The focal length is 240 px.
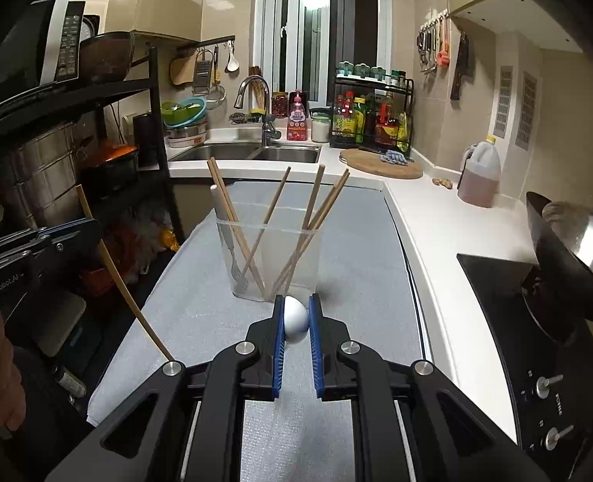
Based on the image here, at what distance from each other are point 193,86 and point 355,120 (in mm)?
953

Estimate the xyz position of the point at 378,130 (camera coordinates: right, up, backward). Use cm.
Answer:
(39.3, 53.1, -101.2)

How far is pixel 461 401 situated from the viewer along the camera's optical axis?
0.046m

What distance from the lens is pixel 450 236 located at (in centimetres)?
47.0

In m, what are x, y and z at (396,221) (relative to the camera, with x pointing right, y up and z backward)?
(0.252, 0.050, -0.562)

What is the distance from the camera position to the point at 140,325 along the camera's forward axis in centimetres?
31.8

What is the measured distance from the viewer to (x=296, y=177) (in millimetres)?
780

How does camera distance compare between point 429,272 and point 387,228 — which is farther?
point 387,228

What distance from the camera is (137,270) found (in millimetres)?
796

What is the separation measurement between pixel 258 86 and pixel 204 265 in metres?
1.141

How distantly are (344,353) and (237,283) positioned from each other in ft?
1.065

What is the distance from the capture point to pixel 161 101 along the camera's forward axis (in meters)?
1.069

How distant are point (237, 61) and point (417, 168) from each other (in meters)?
1.083

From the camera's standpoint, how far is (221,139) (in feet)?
4.179

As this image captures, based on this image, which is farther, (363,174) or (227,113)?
(227,113)

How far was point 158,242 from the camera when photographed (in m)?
0.937

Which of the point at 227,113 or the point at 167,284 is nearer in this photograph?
the point at 167,284

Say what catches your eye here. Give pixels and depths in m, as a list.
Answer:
- cup (281, 239): 0.308 m
- white spoon (296, 319): 0.112 m
